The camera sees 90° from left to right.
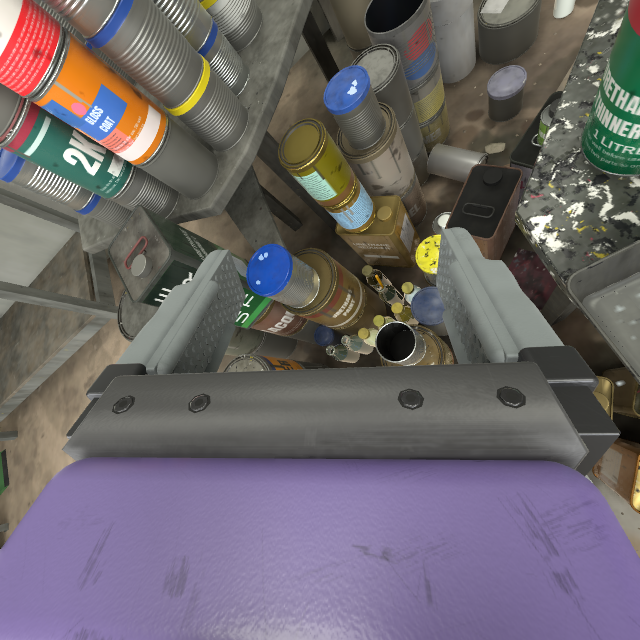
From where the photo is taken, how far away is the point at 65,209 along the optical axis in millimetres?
1546

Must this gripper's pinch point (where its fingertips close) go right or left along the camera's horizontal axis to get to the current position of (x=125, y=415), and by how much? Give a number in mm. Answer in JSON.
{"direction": "left", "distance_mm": 48}

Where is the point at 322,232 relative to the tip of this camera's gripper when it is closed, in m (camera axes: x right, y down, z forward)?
(0.003, -0.302, 1.039)

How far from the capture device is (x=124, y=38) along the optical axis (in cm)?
42.7

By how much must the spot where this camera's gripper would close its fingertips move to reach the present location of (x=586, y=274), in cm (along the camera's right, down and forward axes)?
(20.2, -1.0, 9.8)

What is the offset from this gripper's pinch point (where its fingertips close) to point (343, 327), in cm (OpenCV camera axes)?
(5.7, 4.6, 71.2)

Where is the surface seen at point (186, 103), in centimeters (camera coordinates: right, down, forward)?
(-21.8, -35.3, 51.9)

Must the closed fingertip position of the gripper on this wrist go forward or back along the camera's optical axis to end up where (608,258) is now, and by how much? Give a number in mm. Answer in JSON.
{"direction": "forward", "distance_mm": 86}

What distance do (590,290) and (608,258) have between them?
0.145 ft

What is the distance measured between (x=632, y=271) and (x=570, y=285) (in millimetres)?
68

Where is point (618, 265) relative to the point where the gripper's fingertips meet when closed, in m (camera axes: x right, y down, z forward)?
(0.228, -0.017, 0.098)

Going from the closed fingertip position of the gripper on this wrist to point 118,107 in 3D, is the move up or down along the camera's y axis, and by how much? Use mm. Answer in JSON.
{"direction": "up", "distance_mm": 281}

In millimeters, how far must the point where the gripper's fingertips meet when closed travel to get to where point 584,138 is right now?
311

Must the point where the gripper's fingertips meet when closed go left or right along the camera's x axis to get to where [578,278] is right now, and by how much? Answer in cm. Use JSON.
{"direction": "right", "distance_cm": 19.7}

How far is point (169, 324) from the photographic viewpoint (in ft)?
0.351

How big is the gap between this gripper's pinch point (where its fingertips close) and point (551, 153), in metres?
0.312

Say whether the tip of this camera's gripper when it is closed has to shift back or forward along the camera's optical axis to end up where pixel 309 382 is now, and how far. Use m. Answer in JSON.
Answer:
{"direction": "back", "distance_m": 0.084}

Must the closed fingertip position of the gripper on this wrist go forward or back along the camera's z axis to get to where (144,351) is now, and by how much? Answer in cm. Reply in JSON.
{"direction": "back", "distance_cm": 5.4}

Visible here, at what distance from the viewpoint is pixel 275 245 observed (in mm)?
618

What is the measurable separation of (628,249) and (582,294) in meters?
0.049
